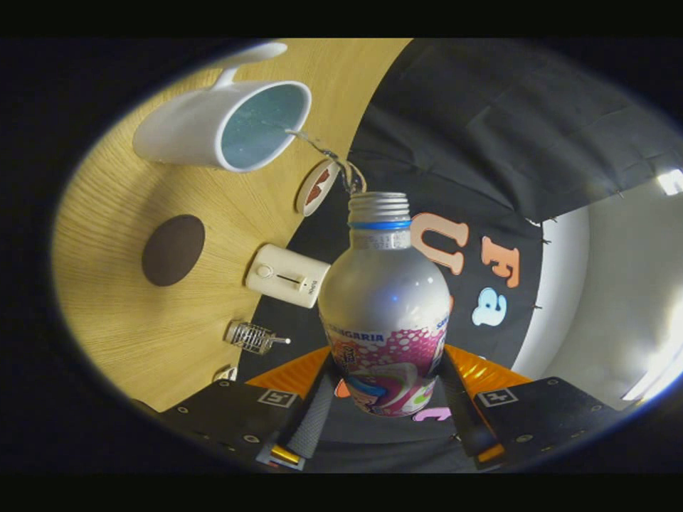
### What's farther from the viewpoint: the spot at pixel (540, 349) or the spot at pixel (403, 304)?
(A) the spot at pixel (540, 349) (B) the spot at pixel (403, 304)
(A) the spot at pixel (540, 349)

### which one closer to camera, the spot at pixel (265, 227) or the spot at pixel (411, 396)?
(A) the spot at pixel (265, 227) (B) the spot at pixel (411, 396)
(B) the spot at pixel (411, 396)

### Tell which is farther away: the spot at pixel (391, 116) or the spot at pixel (371, 202).
(A) the spot at pixel (371, 202) (B) the spot at pixel (391, 116)
(B) the spot at pixel (391, 116)

### The spot at pixel (309, 373) is how far from the camera?
(A) 4.1 inches (B) 2.0 inches
(A) 4.1 inches

